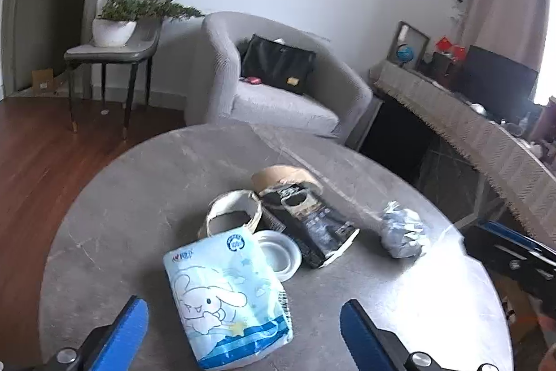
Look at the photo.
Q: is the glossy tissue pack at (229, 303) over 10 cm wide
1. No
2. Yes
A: 1
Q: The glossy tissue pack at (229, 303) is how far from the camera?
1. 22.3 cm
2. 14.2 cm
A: 2
